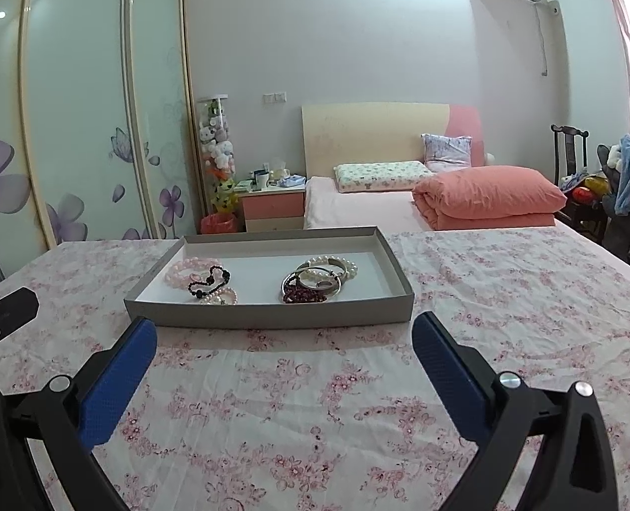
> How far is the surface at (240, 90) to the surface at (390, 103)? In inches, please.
45.7 inches
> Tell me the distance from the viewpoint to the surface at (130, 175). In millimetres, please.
1411 millimetres
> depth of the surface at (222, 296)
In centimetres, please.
37.6 centimetres
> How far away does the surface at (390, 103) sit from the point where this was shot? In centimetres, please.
207.3 centimetres
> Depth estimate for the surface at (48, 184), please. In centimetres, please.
82.3 centimetres
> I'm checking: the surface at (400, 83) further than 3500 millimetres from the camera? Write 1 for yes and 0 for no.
0
